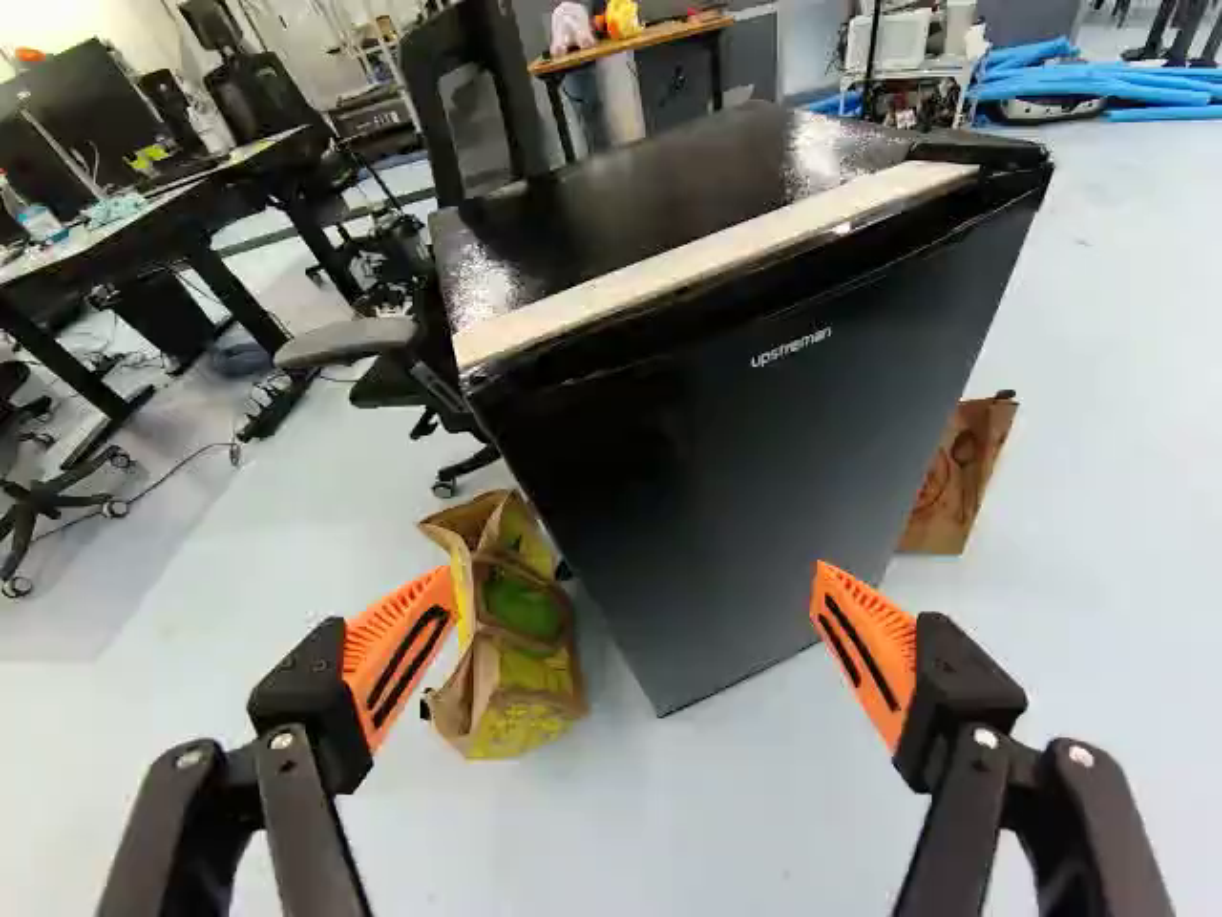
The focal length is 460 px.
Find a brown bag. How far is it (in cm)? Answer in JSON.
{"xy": [959, 474], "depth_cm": 89.8}
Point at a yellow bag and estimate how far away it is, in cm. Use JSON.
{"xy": [520, 660], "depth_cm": 83.0}
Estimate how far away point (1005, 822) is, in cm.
10.3
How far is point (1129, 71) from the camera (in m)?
2.176
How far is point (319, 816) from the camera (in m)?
0.089
